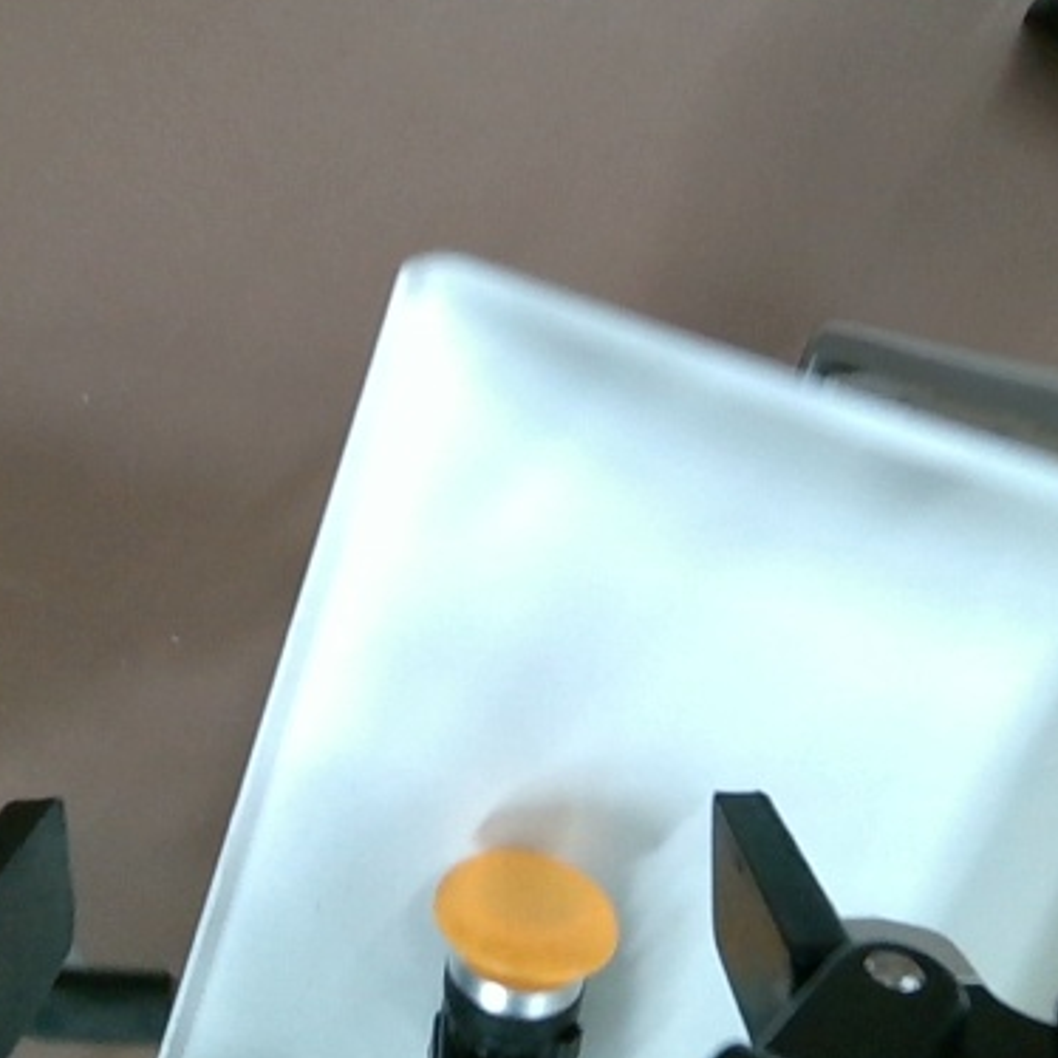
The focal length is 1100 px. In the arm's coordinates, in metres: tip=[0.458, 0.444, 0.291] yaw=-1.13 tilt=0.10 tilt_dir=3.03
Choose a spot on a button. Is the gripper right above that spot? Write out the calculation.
Button: at (521, 934)
Where the gripper would land: (422, 642)
Offset right in the image ≈ 0.021 m
Offset up in the image ≈ -0.053 m
Image right, in the arm's axes = (cos(yaw), sin(yaw)) = (cos(-1.13), sin(-1.13)) = (0.427, -0.904)
Image up, in the arm's axes = (-sin(yaw), cos(yaw)) = (0.904, 0.427)
Move = offset right × image right + offset up × image up = 0.021 × (0.427, -0.904) + (-0.053) × (0.904, 0.427) = (-0.039, -0.042) m
New position = tip + move = (0.458, 0.444) + (-0.039, -0.042) = (0.419, 0.402) m
Length of the move = √((-0.039)² + (-0.042)²) = 0.057 m
Lined up (within 0.02 m)? 0.057 ≥ 0.02, so no
